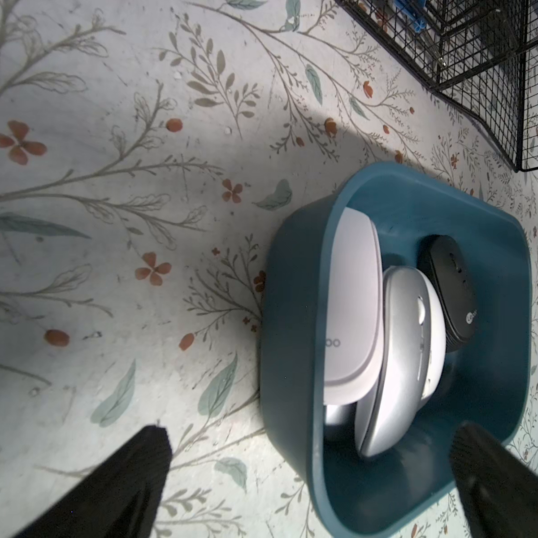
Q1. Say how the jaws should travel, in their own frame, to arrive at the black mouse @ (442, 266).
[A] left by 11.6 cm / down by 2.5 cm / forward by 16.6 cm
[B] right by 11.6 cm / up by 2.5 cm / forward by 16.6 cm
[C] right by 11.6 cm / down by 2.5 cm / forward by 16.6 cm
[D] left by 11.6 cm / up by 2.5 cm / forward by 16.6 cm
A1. C

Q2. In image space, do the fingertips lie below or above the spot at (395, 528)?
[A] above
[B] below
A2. A

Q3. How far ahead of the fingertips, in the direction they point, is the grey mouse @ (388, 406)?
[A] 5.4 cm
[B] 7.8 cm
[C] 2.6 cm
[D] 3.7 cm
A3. A

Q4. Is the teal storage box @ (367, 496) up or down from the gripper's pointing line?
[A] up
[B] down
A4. B

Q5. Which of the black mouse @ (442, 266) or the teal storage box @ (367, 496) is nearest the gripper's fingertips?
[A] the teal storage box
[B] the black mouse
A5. A

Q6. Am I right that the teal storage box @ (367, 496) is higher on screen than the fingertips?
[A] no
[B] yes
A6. A

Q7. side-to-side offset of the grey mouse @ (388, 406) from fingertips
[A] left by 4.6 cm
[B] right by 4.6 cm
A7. B

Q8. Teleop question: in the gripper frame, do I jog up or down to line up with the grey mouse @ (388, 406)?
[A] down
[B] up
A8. A

